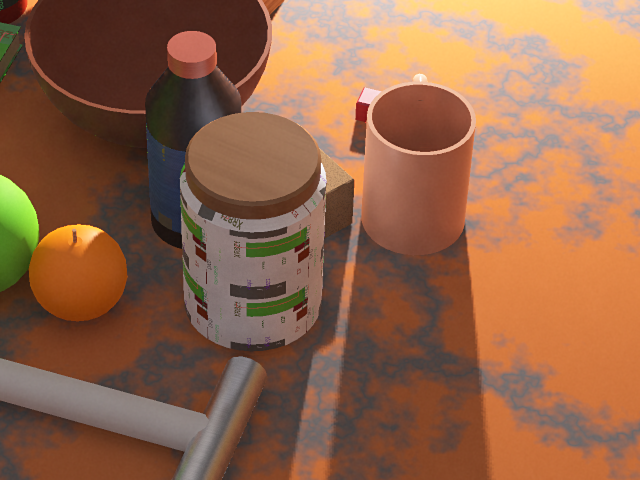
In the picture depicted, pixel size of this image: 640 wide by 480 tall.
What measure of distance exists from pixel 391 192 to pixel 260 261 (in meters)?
0.131

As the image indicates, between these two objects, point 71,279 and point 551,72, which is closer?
point 71,279

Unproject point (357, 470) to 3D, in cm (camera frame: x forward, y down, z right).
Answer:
(116.6, 13.7, 2.2)

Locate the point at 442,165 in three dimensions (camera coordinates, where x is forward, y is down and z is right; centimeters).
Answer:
(123.4, -4.7, 7.7)

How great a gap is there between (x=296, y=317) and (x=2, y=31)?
35.2 cm

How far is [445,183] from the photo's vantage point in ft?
4.094

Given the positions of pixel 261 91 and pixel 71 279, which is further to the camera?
pixel 261 91

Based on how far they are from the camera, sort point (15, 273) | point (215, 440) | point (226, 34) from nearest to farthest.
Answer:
point (215, 440) < point (15, 273) < point (226, 34)

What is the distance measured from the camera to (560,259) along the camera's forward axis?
1.291m

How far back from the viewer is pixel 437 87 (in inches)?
49.99

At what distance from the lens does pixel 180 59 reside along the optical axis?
3.913 feet

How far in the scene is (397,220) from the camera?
1.270 metres

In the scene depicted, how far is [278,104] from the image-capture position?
1389 millimetres

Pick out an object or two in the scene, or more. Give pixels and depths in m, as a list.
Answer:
- jar (252,231): 1.144 m

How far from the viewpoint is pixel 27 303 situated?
1252 millimetres

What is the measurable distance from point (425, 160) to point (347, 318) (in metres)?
0.113

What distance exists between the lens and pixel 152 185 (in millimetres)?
1268

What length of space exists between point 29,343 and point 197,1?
309 mm
